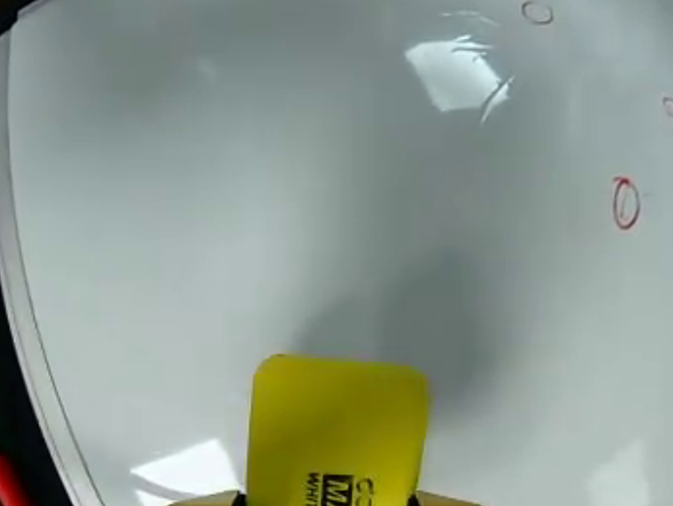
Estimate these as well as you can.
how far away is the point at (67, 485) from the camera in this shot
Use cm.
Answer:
14.1 centimetres
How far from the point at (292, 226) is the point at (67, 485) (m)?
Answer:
0.167 metres
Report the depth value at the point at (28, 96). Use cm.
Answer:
19.1 centimetres
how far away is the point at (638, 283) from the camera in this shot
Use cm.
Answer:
19.8 centimetres
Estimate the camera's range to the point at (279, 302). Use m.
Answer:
0.174 metres
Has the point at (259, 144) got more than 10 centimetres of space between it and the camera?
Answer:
yes
